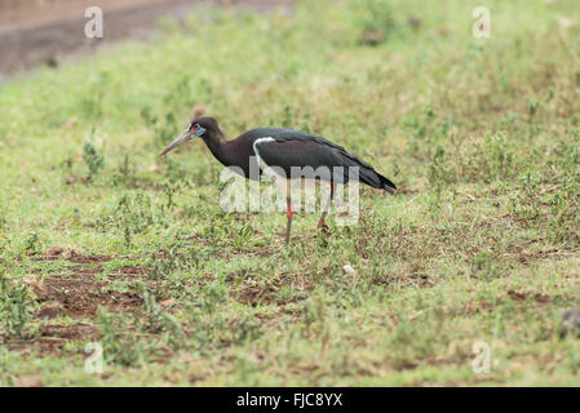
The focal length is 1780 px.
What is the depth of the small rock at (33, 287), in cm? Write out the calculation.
Edge pixels: (25, 275), (44, 299)
Real span ≈ 20.0 cm
Span in pixels = √((44 - 25)² + (299 - 275)²) = 31 px
Distance from the camera = focal length · real span / span in pixels = 1780 · 20.0 / 31 = 1148.4 cm
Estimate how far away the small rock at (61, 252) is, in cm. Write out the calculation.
Edge pixels: (45, 253), (82, 253)
Real span ≈ 28.1 cm
Span in pixels = 82 - 45 = 37 px
Distance from the camera = focal length · real span / span in pixels = 1780 · 28.1 / 37 = 1351.8 cm
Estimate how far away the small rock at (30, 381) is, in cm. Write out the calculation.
Edge pixels: (14, 384), (43, 384)
Real span ≈ 15.6 cm
Span in pixels = 43 - 14 = 29 px
Distance from the camera = focal length · real span / span in pixels = 1780 · 15.6 / 29 = 957.5 cm
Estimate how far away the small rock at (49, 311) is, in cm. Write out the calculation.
Edge pixels: (37, 313), (64, 309)
Real span ≈ 17.1 cm
Span in pixels = √((64 - 37)² + (313 - 309)²) = 27 px
Distance from the camera = focal length · real span / span in pixels = 1780 · 17.1 / 27 = 1127.3 cm
